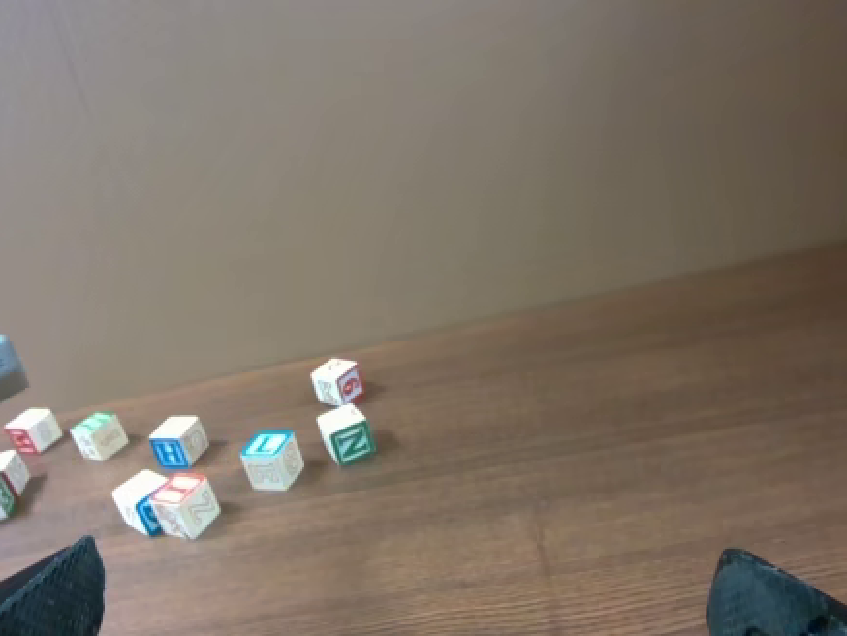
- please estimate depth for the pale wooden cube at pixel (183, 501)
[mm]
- 409mm
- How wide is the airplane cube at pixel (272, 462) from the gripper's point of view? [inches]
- 1.6in
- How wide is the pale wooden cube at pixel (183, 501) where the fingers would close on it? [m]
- 0.038m
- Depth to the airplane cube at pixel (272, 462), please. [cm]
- 43.5cm
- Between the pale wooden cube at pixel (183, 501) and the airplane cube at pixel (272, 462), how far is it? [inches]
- 2.5in
